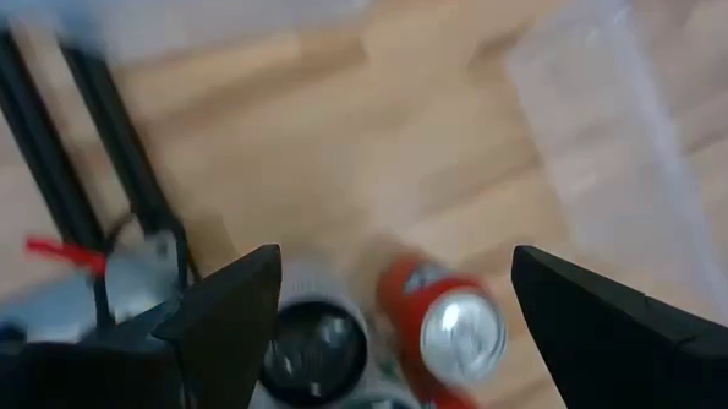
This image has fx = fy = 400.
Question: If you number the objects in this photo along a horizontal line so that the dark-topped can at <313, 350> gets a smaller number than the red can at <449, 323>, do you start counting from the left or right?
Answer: left

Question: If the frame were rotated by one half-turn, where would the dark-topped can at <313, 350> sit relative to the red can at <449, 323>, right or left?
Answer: right

